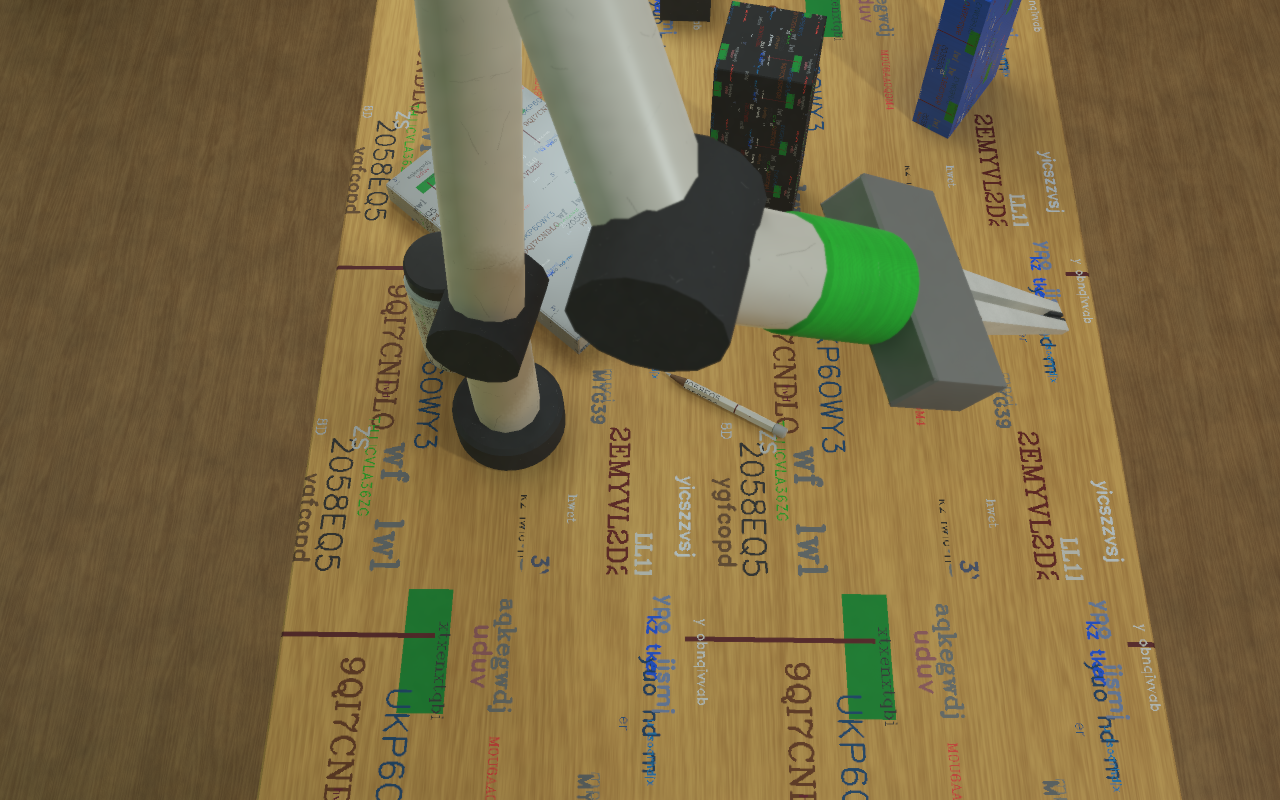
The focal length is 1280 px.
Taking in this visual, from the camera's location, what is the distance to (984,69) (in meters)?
1.150

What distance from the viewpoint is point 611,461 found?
102.7 centimetres

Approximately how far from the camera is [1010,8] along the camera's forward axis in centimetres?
110.6

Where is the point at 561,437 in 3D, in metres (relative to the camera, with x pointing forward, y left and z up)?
(1.032, 0.063, -0.030)

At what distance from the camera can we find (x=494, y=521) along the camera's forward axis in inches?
39.51

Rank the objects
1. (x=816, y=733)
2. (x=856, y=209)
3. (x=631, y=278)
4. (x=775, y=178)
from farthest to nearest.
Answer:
(x=775, y=178)
(x=816, y=733)
(x=856, y=209)
(x=631, y=278)

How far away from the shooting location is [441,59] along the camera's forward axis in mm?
632

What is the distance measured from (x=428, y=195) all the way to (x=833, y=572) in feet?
1.564

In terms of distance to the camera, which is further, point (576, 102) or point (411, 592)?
point (411, 592)

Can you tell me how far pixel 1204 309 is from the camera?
1.955m

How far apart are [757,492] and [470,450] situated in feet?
0.750

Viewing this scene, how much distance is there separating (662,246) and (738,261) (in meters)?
0.035

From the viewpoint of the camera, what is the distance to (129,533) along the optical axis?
179.6 centimetres

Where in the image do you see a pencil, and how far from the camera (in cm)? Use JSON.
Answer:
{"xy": [731, 406], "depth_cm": 104.0}

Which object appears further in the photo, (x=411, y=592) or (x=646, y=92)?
(x=411, y=592)

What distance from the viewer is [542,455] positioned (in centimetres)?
101.7

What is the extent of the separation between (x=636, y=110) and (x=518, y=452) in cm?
54.0

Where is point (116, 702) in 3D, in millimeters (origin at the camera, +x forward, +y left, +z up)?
(1684, 686, -397)
